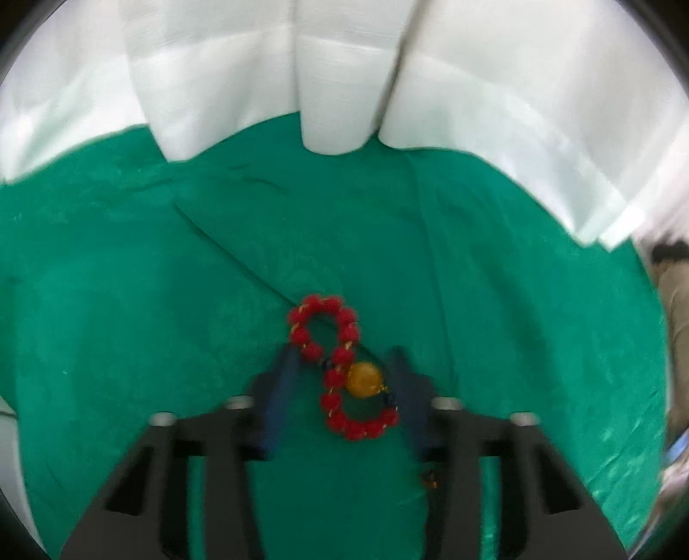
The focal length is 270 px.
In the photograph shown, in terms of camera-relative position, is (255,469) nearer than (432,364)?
Yes

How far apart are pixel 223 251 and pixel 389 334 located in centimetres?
10.0

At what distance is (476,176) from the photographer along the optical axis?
0.21 metres

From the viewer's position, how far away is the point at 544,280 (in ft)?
0.57

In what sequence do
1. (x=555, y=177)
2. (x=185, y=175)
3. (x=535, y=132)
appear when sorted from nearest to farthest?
1. (x=185, y=175)
2. (x=535, y=132)
3. (x=555, y=177)

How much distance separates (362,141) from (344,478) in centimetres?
23.1

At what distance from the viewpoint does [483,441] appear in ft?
0.20

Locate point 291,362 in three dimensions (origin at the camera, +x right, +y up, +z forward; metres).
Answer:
(-0.019, -0.032, 0.101)

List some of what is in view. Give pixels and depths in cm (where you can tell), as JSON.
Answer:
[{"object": "white curtain", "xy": [345, 78], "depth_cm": 14.8}, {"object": "amber bead", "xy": [365, 379], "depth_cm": 11.2}, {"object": "green cloth", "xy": [129, 302], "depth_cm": 11.2}, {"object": "red bead bracelet", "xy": [340, 366]}]

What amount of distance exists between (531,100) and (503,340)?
0.24m

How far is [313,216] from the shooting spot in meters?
0.16

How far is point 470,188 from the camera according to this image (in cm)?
20.2

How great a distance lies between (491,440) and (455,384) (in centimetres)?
6.8

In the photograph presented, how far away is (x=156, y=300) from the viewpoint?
0.381 feet

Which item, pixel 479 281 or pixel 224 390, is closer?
pixel 224 390

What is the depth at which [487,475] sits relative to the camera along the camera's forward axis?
10.3cm

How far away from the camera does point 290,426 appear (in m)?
0.10

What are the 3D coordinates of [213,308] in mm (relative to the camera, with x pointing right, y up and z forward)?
(-63, -13, 122)
